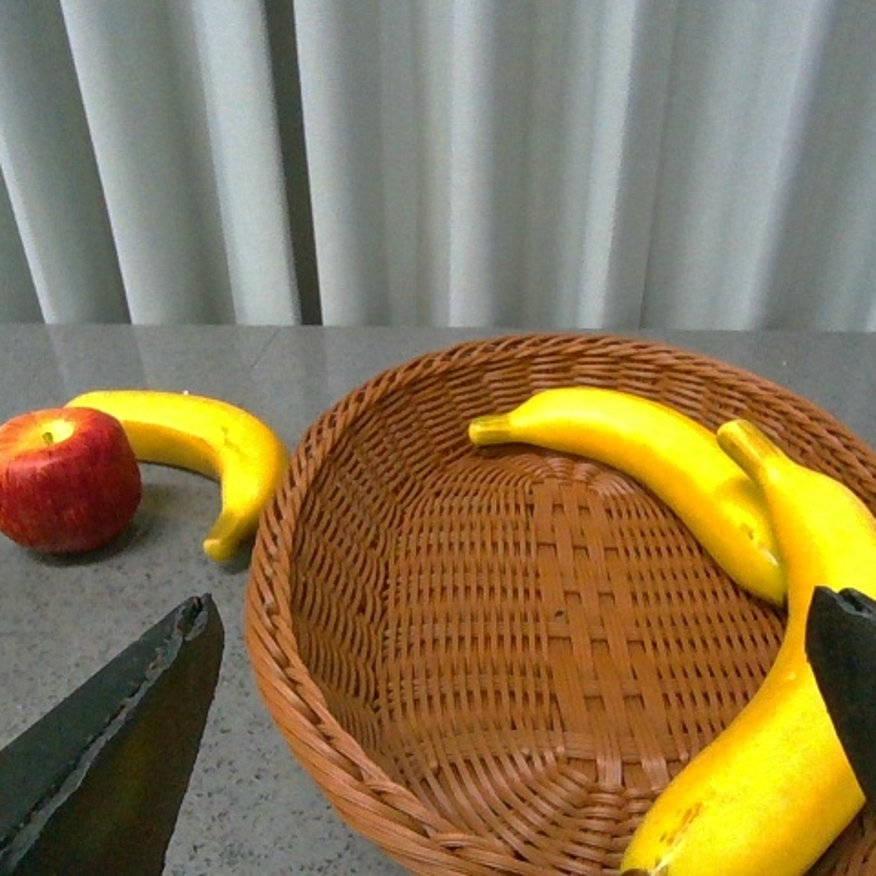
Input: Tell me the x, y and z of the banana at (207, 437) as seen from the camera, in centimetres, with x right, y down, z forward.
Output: (-12.3, -0.5, 39.5)
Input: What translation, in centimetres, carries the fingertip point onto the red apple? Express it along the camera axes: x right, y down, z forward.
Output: (-18.1, -1.4, 23.2)
